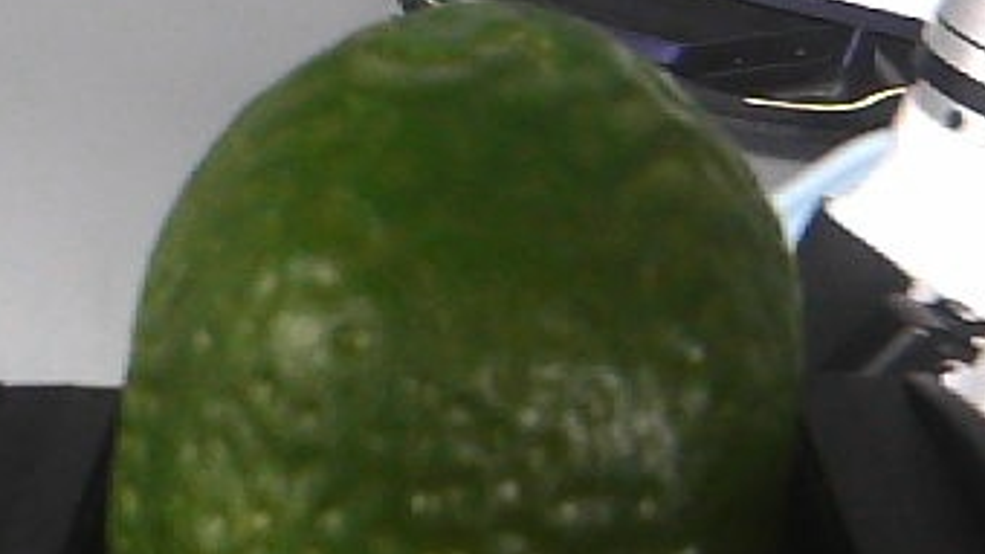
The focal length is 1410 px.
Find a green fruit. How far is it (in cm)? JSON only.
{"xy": [447, 468], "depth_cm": 8.9}
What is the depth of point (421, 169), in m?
0.090
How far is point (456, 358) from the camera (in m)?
0.087
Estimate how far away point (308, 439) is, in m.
0.090
